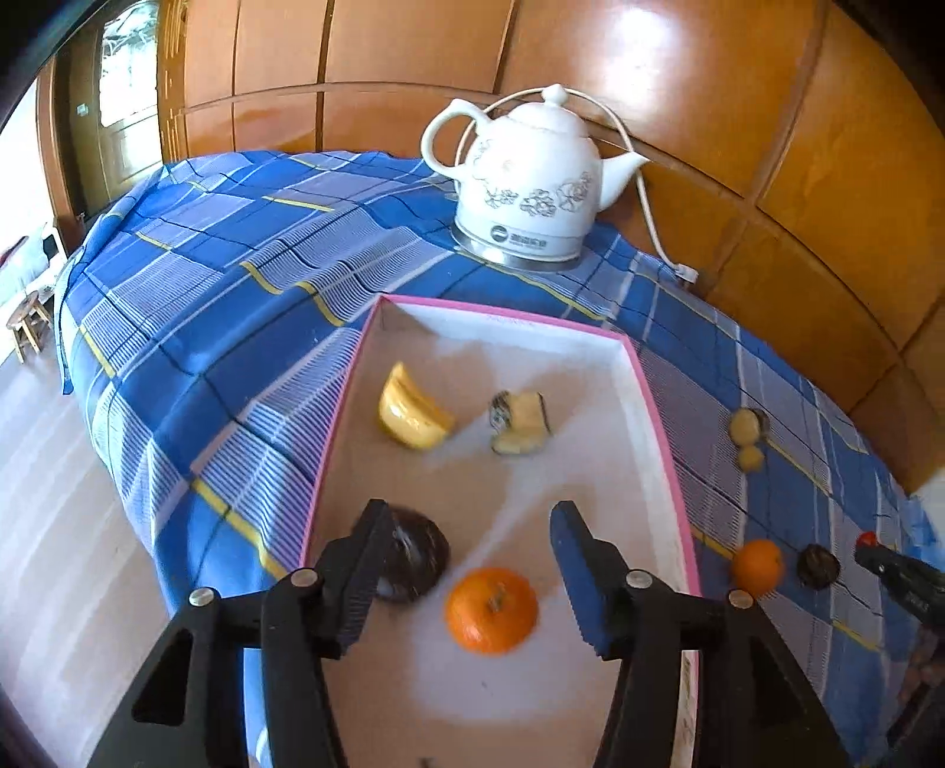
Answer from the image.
If the dark round fruit seen at [418, 558] were put where the white electric kettle is and the white electric kettle where the dark round fruit seen at [418, 558] is, would the white electric kettle be moving toward the camera?

yes

Suppose the wrist-camera picture is spun 180 degrees. Of the white electric kettle or the dark round fruit seen at [418, 558], which ends up closer to the image's top?

the dark round fruit

If pixel size alone were used to judge real size, would that method overestimate or underestimate the white electric kettle relative to the yellow fruit wedge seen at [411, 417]?

underestimate

Treated as a south-up map, would the dark round fruit seen at [418, 558] lie to the south of the yellow fruit wedge?

no

